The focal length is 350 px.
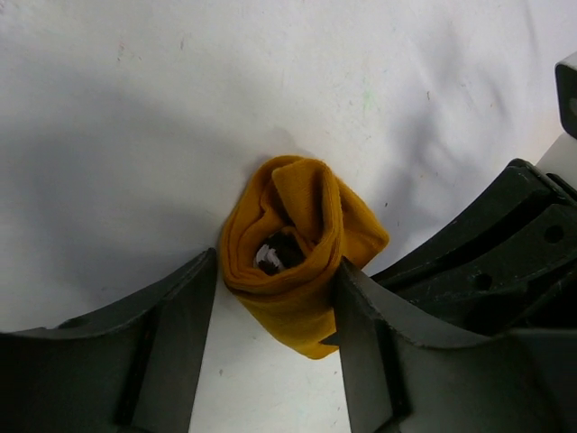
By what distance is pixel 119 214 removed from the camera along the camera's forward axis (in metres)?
0.122

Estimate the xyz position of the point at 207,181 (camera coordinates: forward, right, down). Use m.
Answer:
(0.141, -0.032, -0.015)

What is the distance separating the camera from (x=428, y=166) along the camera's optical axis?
255 mm

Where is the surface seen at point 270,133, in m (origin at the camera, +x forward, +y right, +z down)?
(0.154, -0.007, -0.037)

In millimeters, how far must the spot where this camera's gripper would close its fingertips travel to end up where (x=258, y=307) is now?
20

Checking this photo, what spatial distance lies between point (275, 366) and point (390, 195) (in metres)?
0.130

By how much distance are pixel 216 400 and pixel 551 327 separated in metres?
0.164

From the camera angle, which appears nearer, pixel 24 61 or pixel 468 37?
pixel 24 61

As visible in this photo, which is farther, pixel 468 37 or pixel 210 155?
pixel 468 37

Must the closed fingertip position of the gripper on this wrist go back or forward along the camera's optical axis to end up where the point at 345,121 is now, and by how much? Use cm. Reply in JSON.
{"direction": "forward", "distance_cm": 3.4}

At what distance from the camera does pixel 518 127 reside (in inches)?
14.05

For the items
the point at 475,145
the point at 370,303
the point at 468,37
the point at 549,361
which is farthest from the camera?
the point at 475,145

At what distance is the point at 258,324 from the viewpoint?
0.608 feet

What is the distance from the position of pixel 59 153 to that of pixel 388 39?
16.6 cm

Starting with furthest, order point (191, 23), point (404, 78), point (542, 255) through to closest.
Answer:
point (404, 78) > point (542, 255) > point (191, 23)

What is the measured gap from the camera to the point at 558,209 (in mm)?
140

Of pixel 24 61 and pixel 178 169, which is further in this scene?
pixel 178 169

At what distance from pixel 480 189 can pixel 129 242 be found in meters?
0.320

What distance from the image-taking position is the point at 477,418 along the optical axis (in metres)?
0.040

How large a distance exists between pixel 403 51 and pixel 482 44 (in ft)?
0.336

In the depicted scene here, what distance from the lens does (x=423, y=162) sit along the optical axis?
0.249 m

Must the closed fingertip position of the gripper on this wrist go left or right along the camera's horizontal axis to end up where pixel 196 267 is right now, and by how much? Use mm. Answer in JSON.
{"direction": "left", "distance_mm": 26}

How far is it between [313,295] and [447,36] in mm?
191

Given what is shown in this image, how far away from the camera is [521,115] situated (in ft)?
1.150

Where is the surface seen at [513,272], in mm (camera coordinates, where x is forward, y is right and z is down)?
(145, 94, 22)

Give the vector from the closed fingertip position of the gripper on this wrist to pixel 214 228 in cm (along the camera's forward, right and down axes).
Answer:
(0.0, -2.5, -1.4)

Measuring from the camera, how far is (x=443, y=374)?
0.158 ft
